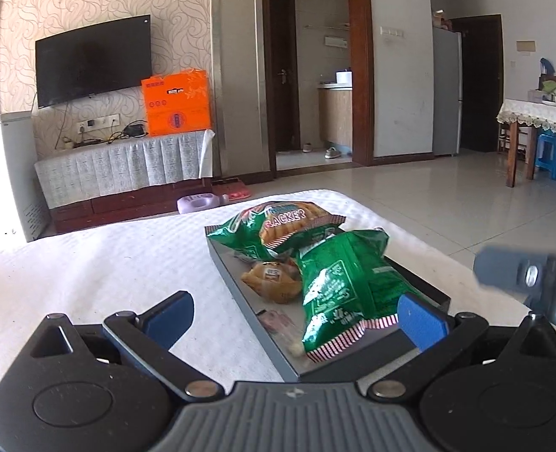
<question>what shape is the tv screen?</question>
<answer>rectangular</answer>
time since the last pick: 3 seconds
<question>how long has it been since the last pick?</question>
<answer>it's been 3 seconds since the last pick.</answer>
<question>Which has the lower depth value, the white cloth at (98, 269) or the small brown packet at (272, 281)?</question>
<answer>the small brown packet</answer>
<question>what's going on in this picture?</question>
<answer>a gripper with two black jaws with blue pads is facing an open bin of snack bags on a white-covered table, with a tv and a doorway in the room behind.</answer>
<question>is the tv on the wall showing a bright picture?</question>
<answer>no, its screen is dark</answer>
